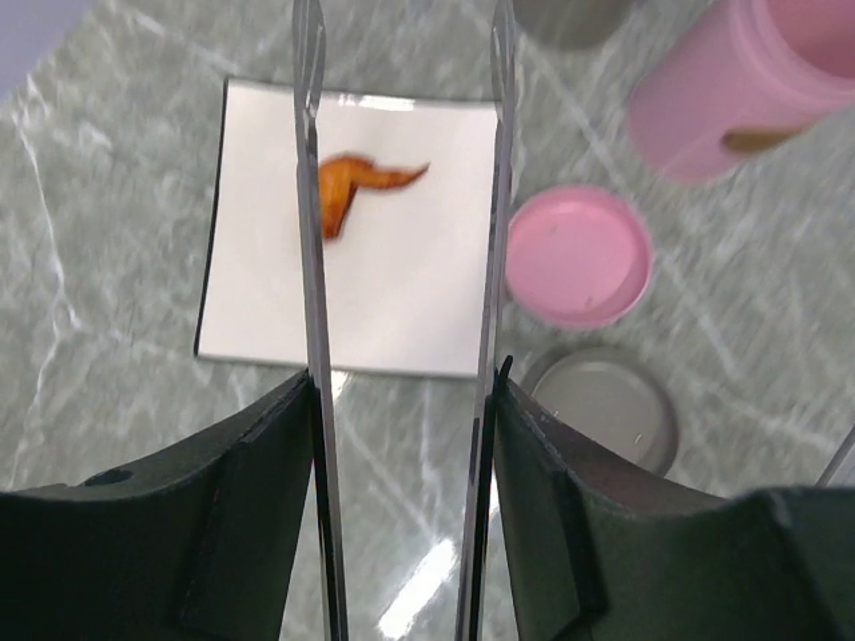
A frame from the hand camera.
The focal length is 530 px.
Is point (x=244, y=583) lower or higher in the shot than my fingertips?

Lower.

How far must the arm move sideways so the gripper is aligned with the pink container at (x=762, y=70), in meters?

0.194m right.

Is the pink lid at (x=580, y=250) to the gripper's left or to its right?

Right.

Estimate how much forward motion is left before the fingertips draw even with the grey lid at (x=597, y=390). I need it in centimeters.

14.1cm.

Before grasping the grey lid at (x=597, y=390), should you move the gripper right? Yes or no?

Yes.

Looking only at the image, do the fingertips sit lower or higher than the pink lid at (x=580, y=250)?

Lower.

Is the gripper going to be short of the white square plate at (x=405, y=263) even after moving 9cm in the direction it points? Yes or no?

Yes.

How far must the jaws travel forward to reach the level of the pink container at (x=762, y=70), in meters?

0.219m.

